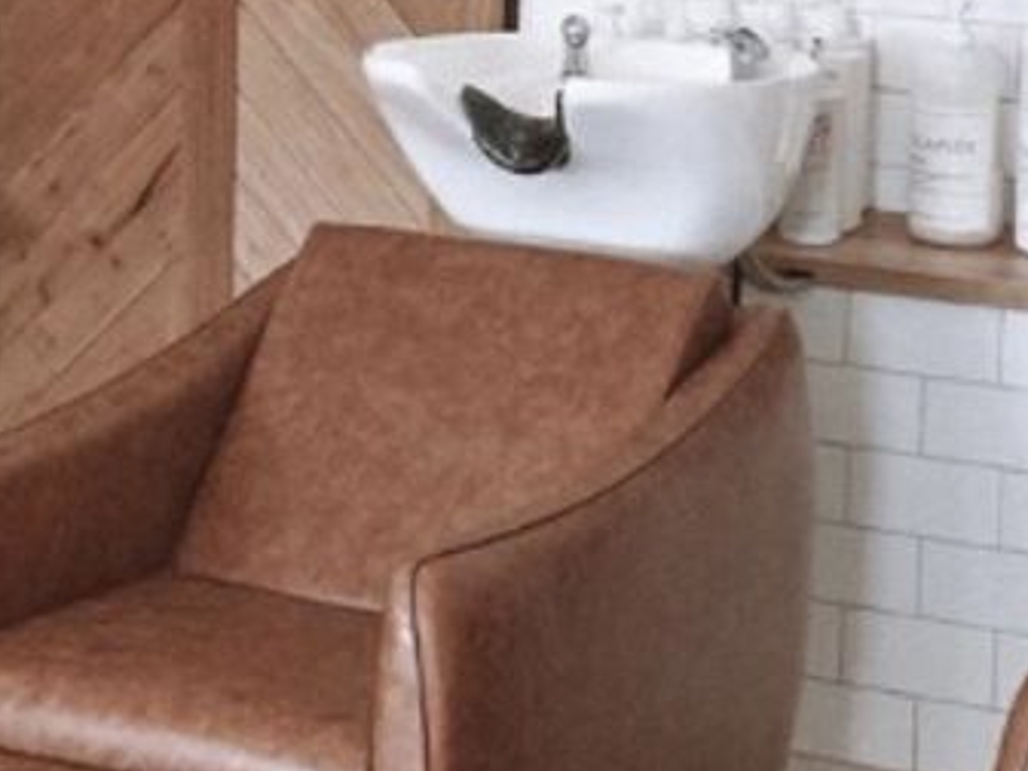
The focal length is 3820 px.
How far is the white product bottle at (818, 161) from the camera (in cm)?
478.9
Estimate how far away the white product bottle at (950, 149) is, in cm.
477.0
